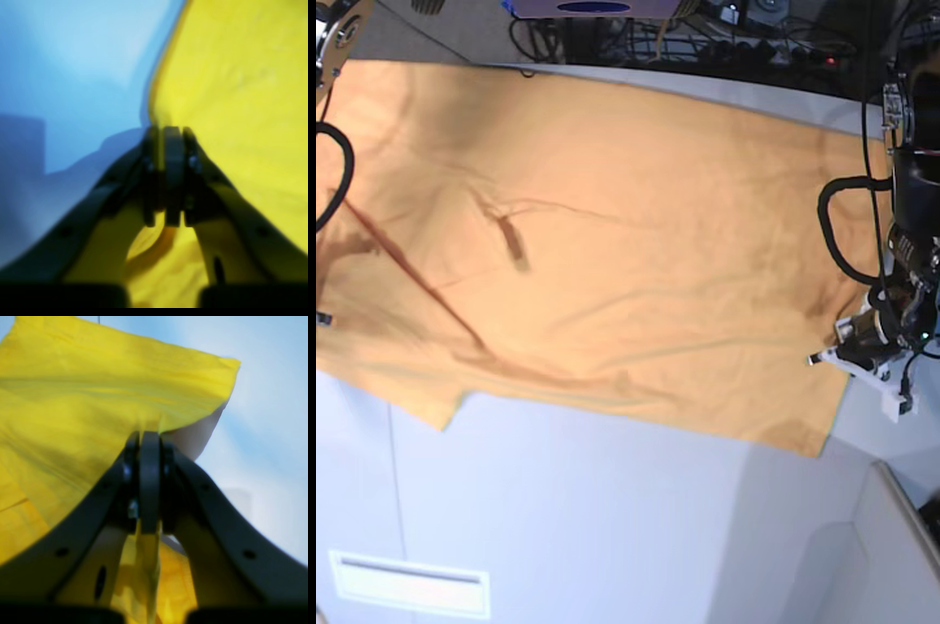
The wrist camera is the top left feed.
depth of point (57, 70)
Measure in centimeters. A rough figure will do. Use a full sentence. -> Point (57, 70) has a depth from the camera of 13 cm.
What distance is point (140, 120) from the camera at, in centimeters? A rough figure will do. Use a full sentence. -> Seen from the camera, point (140, 120) lies at a depth of 13 cm.
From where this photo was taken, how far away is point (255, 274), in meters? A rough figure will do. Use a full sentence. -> Looking through the camera, point (255, 274) is about 0.05 m away.
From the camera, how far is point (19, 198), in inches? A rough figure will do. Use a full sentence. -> Measured from the camera, point (19, 198) is 5 in away.
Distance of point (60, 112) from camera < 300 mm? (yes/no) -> Yes.
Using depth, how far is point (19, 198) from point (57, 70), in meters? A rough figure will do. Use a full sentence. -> A straight line from point (19, 198) to point (57, 70) would be 0.07 m long.
